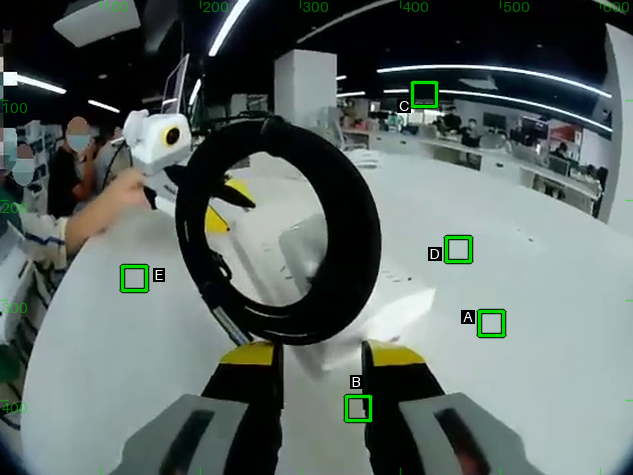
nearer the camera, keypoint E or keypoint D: Keypoint E.
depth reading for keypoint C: 4147 mm.
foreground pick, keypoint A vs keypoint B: Keypoint B.
